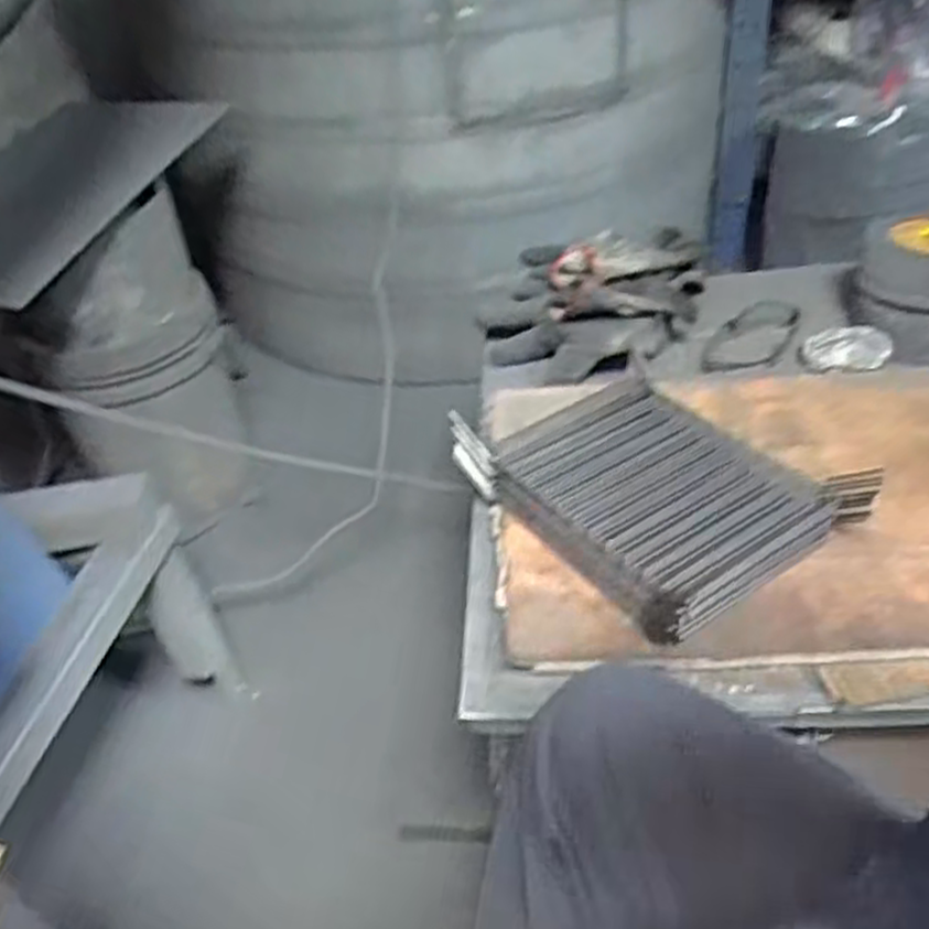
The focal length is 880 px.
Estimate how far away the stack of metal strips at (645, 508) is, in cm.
75.4
